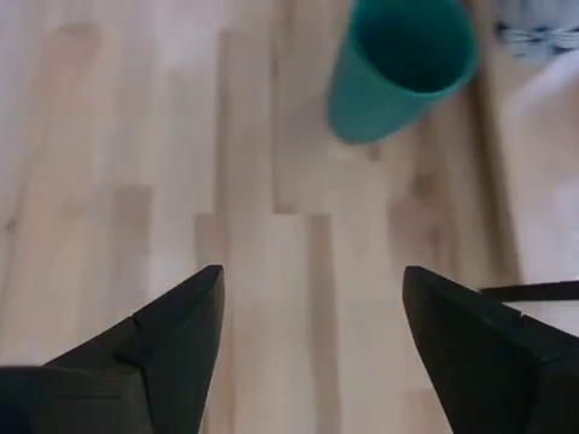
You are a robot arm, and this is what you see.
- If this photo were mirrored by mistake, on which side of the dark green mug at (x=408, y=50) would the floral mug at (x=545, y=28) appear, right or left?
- Left.
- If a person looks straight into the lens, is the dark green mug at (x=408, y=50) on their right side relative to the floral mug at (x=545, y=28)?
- Yes.
